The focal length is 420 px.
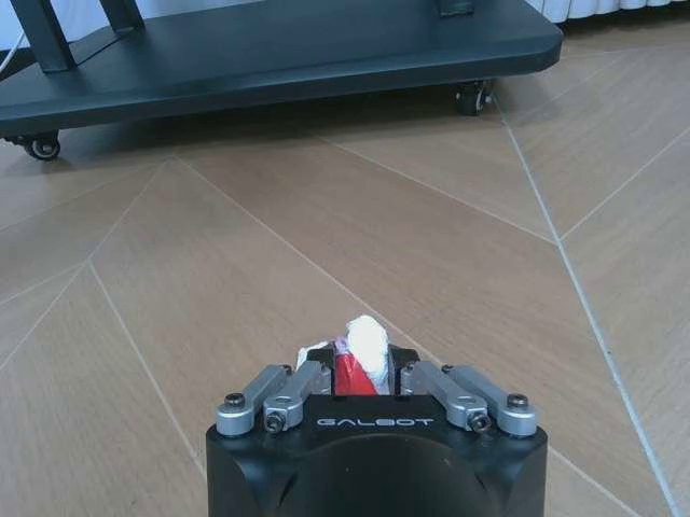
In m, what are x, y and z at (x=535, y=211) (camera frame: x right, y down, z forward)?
(0.161, -0.041, 0.347)

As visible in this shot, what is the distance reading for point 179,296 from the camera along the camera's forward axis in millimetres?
330

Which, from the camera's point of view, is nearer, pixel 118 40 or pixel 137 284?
pixel 137 284

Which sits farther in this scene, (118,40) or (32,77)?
(118,40)

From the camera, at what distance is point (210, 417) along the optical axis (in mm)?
248

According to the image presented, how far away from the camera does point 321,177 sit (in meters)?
0.434

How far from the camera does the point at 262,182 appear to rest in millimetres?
443

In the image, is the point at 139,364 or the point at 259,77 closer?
the point at 139,364

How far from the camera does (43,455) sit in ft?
0.802

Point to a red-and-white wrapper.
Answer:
(356, 353)

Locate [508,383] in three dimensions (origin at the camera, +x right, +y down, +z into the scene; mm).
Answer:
(95, 70, 238)

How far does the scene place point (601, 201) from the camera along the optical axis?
34.5cm

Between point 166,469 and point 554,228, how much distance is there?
0.313 meters

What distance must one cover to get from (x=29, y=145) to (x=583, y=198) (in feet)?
2.121

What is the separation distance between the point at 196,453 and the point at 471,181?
31.5 cm

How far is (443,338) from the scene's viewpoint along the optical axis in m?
0.267

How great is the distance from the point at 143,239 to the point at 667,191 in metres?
0.459

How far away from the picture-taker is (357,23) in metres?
0.537
